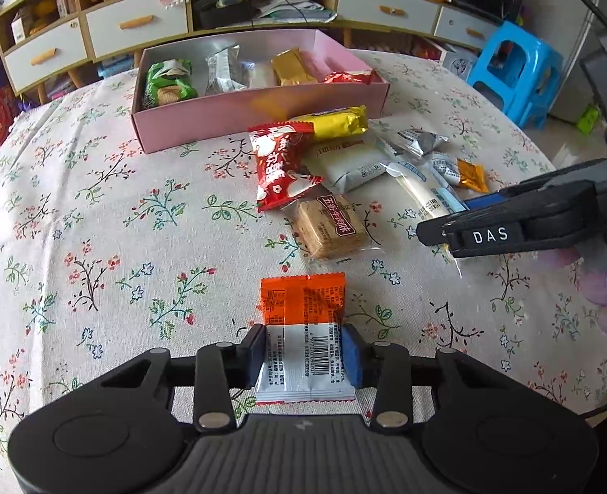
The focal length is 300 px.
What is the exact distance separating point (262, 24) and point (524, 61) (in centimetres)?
133.6

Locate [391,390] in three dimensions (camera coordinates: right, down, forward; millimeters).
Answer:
(23, 37, 71)

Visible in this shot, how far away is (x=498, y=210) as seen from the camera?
0.393ft

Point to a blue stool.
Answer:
(516,71)

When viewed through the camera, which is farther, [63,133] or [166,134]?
[63,133]

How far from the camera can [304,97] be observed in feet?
0.850

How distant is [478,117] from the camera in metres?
0.360

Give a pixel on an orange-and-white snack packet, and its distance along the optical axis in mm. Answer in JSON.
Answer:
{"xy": [303, 310], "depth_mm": 154}

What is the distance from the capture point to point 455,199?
0.216 m

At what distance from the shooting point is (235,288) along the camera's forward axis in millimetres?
180

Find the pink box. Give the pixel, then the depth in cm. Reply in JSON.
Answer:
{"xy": [260, 111], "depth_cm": 25.5}

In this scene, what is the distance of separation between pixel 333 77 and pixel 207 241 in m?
0.215

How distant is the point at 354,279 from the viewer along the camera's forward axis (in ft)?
0.633

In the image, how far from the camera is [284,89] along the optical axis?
9.58 inches

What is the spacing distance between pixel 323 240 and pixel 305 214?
23 mm

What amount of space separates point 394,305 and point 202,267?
4.94 inches

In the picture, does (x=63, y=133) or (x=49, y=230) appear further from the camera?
(x=63, y=133)

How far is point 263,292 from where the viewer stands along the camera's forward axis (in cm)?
15.9

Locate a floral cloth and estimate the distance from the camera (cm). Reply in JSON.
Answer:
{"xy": [102, 228], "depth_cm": 19.7}

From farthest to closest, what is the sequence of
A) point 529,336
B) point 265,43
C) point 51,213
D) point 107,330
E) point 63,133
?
1. point 265,43
2. point 63,133
3. point 51,213
4. point 529,336
5. point 107,330

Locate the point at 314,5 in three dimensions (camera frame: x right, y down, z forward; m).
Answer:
(0.041, -0.915, 0.869)
